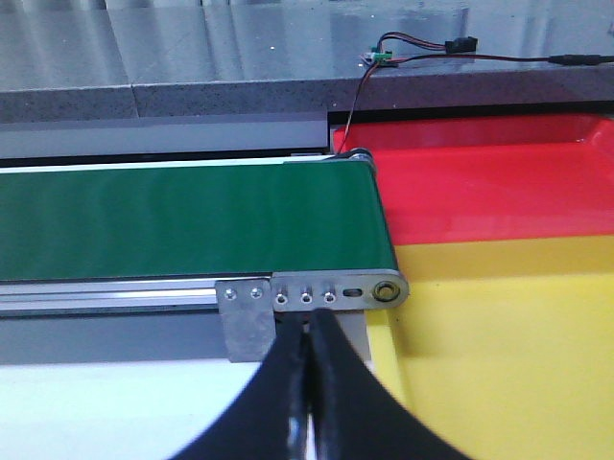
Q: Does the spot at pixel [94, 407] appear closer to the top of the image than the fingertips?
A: No.
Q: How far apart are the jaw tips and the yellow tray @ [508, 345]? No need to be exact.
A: Roughly 24 centimetres.
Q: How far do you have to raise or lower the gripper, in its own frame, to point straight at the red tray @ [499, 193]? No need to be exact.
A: Down by 7 centimetres.
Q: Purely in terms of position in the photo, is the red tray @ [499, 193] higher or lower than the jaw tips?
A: Higher.
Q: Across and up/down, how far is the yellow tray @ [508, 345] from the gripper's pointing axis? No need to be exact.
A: Right by 13 centimetres, then down by 12 centimetres.
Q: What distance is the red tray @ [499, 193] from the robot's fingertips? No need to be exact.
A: Roughly 42 centimetres.
